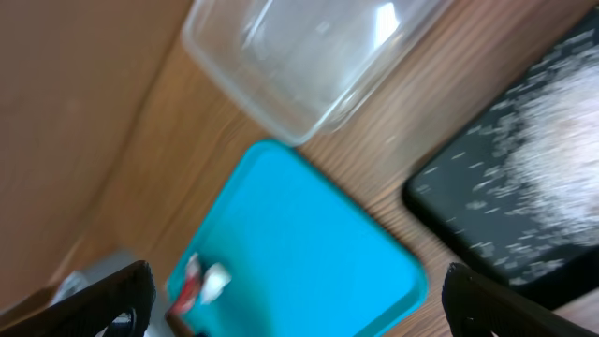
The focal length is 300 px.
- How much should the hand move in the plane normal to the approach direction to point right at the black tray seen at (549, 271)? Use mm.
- Move the gripper 265 mm right and 161 mm down.
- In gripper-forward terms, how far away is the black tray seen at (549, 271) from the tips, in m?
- That'd be 0.173 m.
